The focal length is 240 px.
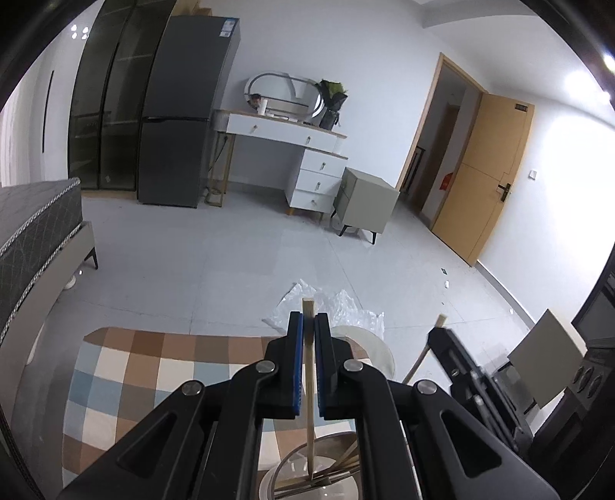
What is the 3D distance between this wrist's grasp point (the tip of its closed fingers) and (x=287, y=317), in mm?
875

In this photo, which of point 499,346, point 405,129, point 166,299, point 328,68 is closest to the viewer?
point 166,299

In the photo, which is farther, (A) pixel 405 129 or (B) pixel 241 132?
(A) pixel 405 129

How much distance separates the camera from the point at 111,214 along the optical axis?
46.89 inches

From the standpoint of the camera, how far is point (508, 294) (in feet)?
5.835

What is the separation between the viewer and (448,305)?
4.643ft

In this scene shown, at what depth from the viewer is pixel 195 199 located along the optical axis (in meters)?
1.523

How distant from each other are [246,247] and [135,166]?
1111mm

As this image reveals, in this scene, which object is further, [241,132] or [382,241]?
[382,241]

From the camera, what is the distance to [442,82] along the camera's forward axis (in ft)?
8.382

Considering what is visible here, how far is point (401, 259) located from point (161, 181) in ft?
6.245

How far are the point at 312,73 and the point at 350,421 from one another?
217.8 cm

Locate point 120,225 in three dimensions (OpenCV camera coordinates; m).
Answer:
(-1.157, -0.228, 1.131)

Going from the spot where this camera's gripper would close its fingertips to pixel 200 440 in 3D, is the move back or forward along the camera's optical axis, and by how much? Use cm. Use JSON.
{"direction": "back", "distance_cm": 8.4}

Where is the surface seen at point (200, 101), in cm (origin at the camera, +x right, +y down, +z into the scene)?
(-66.1, -99.6, 111.1)

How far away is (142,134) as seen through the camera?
3.627 feet

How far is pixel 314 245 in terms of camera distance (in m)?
1.582

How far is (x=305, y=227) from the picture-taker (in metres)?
1.769

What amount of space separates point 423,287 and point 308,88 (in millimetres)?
1806

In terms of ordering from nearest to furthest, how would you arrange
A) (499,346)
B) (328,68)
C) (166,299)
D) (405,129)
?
(166,299), (499,346), (328,68), (405,129)

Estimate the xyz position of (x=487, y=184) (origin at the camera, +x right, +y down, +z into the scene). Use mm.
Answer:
(1998, -863, 1952)

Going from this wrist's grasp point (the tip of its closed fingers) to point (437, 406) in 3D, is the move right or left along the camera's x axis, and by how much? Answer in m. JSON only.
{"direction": "right", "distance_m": 0.038}

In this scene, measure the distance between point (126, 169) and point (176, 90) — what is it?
2.354 feet

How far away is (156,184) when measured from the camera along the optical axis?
1.354m

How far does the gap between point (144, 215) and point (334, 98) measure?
65.93 inches

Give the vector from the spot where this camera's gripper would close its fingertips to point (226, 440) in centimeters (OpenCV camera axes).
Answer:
(-1.9, 0.8, -8.7)

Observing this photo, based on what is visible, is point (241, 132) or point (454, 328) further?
point (241, 132)
